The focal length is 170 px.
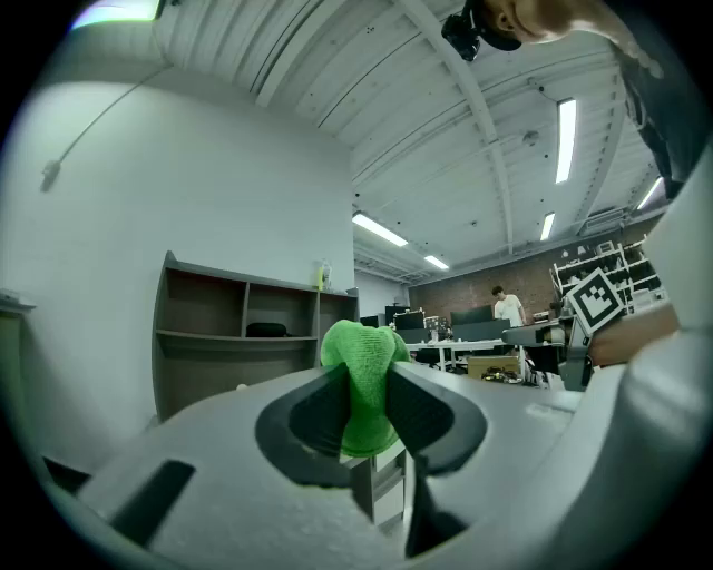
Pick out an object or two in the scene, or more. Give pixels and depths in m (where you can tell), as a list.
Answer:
- shelf (234,342)
- cloth (362,383): 0.095 m

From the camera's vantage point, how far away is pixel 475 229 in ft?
10.15

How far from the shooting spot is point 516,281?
12.590 feet

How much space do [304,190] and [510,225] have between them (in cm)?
365.1

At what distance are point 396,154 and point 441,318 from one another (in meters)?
2.55

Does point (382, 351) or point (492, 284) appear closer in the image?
point (382, 351)

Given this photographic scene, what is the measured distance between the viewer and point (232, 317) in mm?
592

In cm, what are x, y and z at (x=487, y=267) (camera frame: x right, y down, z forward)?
(387.9, -46.3, 441.3)

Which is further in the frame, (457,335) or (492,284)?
(492,284)

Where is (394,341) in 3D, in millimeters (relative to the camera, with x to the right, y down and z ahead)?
(24, 40, 110)

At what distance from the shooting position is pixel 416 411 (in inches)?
2.92

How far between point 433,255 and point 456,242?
622 millimetres

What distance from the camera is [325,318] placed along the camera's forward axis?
3.045 ft

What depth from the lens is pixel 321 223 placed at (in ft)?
3.46

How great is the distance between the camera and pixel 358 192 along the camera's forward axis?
85.84 inches

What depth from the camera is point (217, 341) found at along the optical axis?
0.52 meters

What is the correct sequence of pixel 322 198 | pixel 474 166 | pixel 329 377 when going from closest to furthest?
pixel 329 377 → pixel 322 198 → pixel 474 166

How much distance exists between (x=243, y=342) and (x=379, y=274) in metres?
4.40
